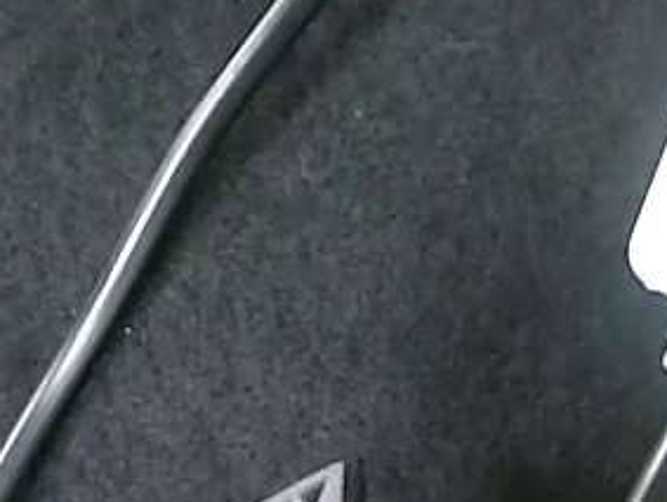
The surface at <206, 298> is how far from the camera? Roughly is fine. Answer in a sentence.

I'd say 15 centimeters.

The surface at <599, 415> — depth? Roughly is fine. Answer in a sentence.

The surface at <599, 415> sits about 13 centimeters away.

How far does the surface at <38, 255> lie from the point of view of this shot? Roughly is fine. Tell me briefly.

Looks like 16 centimeters.

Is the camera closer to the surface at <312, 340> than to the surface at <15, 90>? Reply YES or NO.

YES

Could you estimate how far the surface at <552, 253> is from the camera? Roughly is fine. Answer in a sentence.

That's 13 centimeters.

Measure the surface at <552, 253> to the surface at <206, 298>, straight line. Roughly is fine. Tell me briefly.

Around 5 centimeters.

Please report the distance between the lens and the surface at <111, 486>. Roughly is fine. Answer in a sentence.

It's 15 centimeters away.

